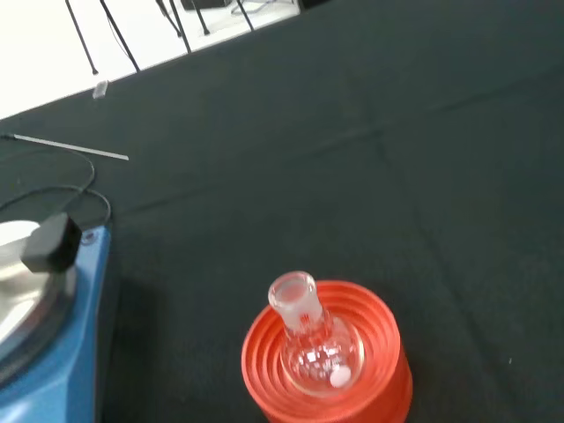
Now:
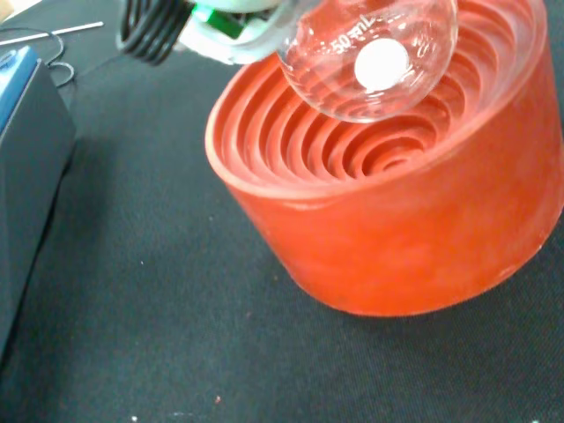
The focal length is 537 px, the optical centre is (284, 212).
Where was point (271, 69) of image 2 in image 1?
[273, 316]
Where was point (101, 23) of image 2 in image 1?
[127, 158]
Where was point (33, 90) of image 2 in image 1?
[108, 262]
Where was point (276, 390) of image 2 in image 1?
out of view
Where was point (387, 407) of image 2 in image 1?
out of view
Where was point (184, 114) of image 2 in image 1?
[204, 281]
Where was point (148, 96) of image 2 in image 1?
[175, 255]
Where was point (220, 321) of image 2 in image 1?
out of view
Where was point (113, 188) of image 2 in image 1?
[157, 333]
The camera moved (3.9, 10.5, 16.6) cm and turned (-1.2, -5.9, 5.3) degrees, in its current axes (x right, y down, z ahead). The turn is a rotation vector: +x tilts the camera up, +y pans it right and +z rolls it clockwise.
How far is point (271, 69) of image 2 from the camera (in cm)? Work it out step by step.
Same point in image 1: (273, 316)
Lens distortion: small
With the camera's turn undone = (273, 316) rotated by (1.2, 5.9, -5.3) degrees = (337, 303)
Disparity in y = 303 - 69 = 234 px
Pixels from centre = 303 - 212 = 91 px
Depth = (focal length × move down - pixels from centre × move ahead) / disparity = (537 × 10.5 - 91 × 16.6) / 234 = (5638.5 - 1510.6) / 234 = 4127.9 / 234 = 17.6 cm
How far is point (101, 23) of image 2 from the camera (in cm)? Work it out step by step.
Same point in image 1: (127, 158)
Lens distortion: small
With the camera's turn undone = (127, 158) rotated by (1.2, 5.9, -5.3) degrees = (180, 160)
Disparity in y = 160 - 23 = 137 px
Pixels from centre = 160 - 212 = -52 px
Depth = (focal length × move down - pixels from centre × move ahead) / disparity = (537 × 10.5 - (-52) × 16.6) / 137 = (5638.5 - (-863.2)) / 137 = 6501.7 / 137 = 47.5 cm
